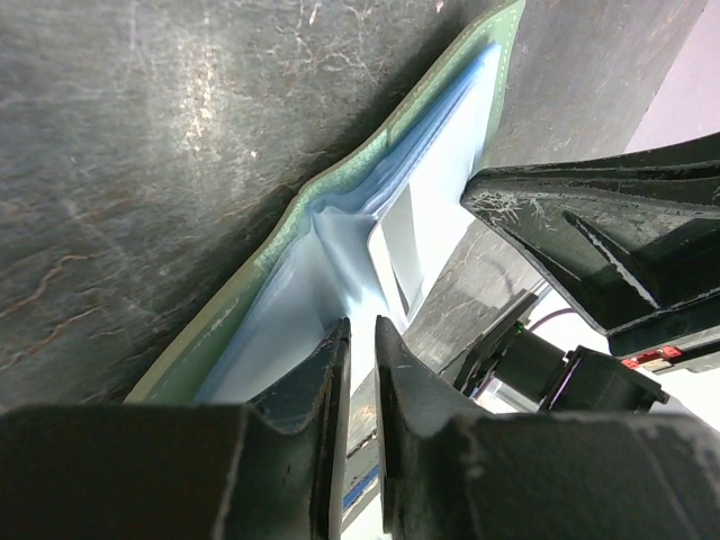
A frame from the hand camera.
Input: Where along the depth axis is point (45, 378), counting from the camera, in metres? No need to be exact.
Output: The camera is 0.07 m from point (45, 378).
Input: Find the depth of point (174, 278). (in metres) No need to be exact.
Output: It's 0.09 m away.
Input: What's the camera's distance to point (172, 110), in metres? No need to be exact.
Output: 0.07 m.
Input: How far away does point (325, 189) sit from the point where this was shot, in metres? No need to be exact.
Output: 0.11 m from the camera.
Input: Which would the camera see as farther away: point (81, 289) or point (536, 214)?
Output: Point (536, 214) sits farther back.
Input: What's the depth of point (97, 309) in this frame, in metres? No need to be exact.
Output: Close to 0.08 m.
